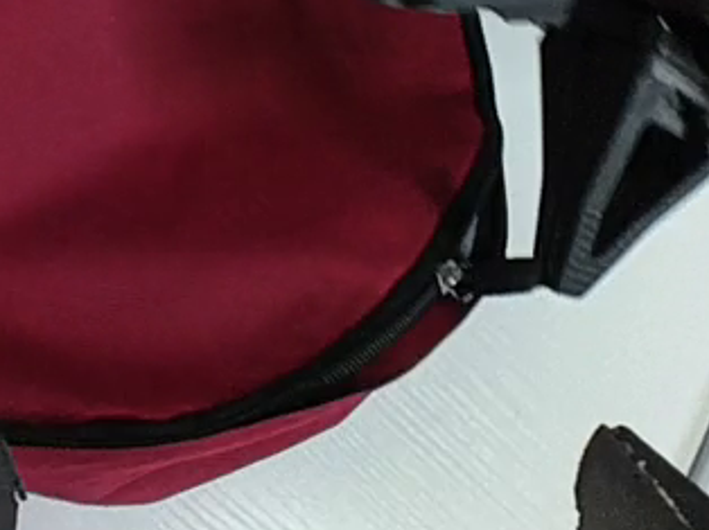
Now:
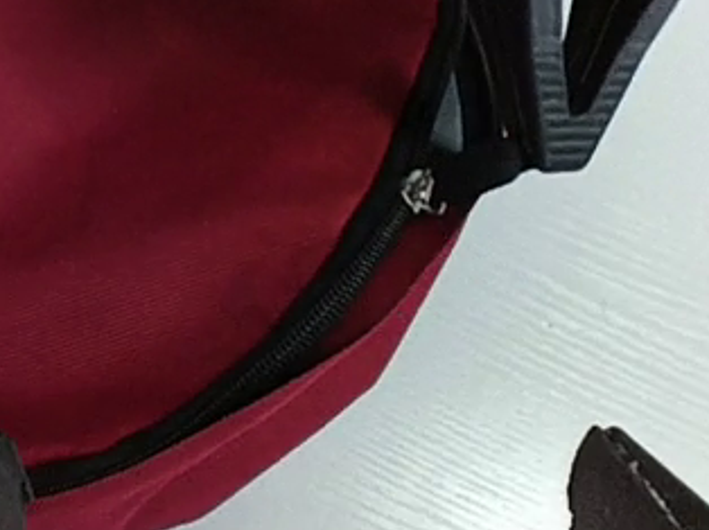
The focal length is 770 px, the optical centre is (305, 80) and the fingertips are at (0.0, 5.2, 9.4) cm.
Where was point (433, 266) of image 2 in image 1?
[441, 341]
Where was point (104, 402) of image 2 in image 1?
[165, 385]
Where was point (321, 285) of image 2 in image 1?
[367, 330]
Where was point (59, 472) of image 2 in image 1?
[113, 430]
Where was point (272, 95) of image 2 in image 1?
[348, 166]
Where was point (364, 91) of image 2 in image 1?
[418, 182]
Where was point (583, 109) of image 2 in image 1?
[596, 254]
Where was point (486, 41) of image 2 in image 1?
[550, 180]
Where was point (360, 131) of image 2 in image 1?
[412, 214]
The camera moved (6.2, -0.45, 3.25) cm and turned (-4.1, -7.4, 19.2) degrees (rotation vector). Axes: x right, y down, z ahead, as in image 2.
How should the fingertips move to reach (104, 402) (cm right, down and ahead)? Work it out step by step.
Same point in image 1: (165, 385)
Lens distortion: large, but it mostly cancels out here
With the camera's turn undone = (165, 385) rotated by (4.1, 7.4, -19.2) degrees = (361, 334)
Shift in x = 361 - 104 = 257 px
Pixels from centre = 361 - 305 = 56 px
Depth = (focal length * move right - pixels from centre * move ahead) / shift = (770 * 6.2 - 56 * 3.25) / 257 = (4774 - 182) / 257 = 4592 / 257 = 17.9 cm
Right of the camera ~ -5.1 cm
Down from the camera ~ 8.2 cm
Offset = (right, down, depth) - fingertips = (-5.1, 8.2, 17.9) - (0.0, 5.2, 9.4) = (-5.1, 3.0, 8.5) cm
Between the fingers? no
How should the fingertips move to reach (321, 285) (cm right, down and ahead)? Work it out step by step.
Same point in image 1: (367, 330)
Lens distortion: small
With the camera's turn undone = (367, 330) rotated by (4.1, 7.4, -19.2) degrees = (536, 226)
Shift in x = 536 - 321 = 215 px
Pixels from centre = 536 - 305 = 231 px
Depth = (focal length * move right - pixels from centre * move ahead) / shift = (770 * 6.2 - 231 * 3.25) / 215 = (4774 - 750.75) / 215 = 4023.25 / 215 = 18.7 cm
Right of the camera = (x - centre x) * depth / focal length = (321 - 305) * 18.7 / 770 = 0.4 cm
Down from the camera = (y - centre y) * depth / focal length = (285 - 80) * 18.7 / 770 = 5.0 cm
Offset = (right, down, depth) - fingertips = (0.4, 5.0, 18.7) - (0.0, 5.2, 9.4) = (0.4, -0.2, 9.3) cm
Between the fingers? no
